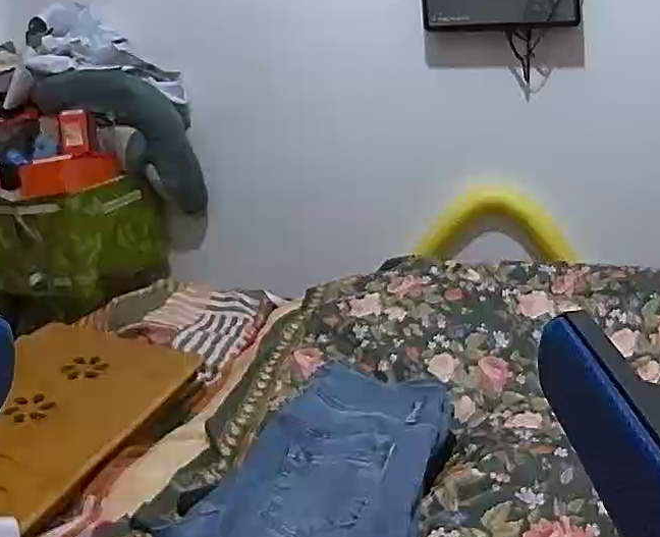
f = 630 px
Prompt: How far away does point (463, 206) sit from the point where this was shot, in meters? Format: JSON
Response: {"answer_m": 1.65}

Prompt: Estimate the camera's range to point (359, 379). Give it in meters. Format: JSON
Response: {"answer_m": 0.74}

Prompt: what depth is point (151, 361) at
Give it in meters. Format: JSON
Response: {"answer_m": 0.98}

